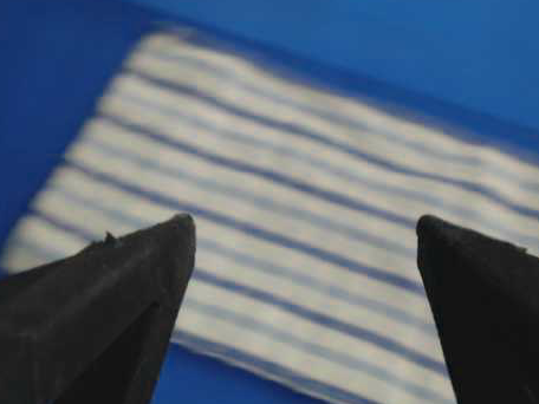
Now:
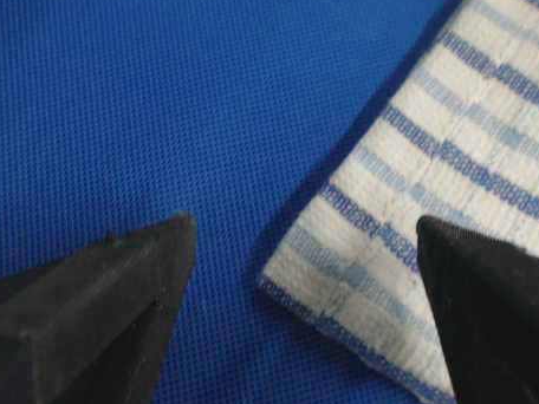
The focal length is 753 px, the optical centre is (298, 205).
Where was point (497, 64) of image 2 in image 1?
[141, 123]
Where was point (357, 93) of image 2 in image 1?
[59, 153]
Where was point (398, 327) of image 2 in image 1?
hidden
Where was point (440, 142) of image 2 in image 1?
[110, 172]
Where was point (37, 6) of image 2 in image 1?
out of view
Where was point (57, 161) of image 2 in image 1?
out of view
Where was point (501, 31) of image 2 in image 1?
[143, 104]
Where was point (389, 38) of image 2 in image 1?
[76, 119]
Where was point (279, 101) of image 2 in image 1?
[12, 165]
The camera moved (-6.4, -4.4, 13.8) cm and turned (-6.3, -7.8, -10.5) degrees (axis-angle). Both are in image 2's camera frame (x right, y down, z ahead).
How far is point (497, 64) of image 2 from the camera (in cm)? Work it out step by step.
Match in image 1: (141, 123)
Lens distortion: small
Corrected for the turn = (141, 123) rotated by (6.3, 7.8, 10.5) degrees = (268, 22)
Shift in x = 268 - 497 = -229 px
Pixels from centre = 268 - 298 = -30 px
Depth = (focal length · move right - pixels from centre · move ahead) / shift = (753 · (-6.4) - (-30) · 13.8) / (-229) = (-4819.2 - (-414)) / (-229) = -4405.2 / (-229) = 19.2 cm
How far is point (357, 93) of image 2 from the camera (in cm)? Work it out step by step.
Match in image 1: (59, 153)
Lens distortion: small
Corrected for the turn = (59, 153) rotated by (6.3, 7.8, 10.5) degrees = (185, 39)
Shift in x = 185 - 357 = -172 px
Pixels from centre = 185 - 298 = -113 px
Depth = (focal length · move right - pixels from centre · move ahead) / shift = (753 · (-6.4) - (-113) · 13.8) / (-172) = (-4819.2 - (-1559.4)) / (-172) = -3259.8 / (-172) = 19.0 cm
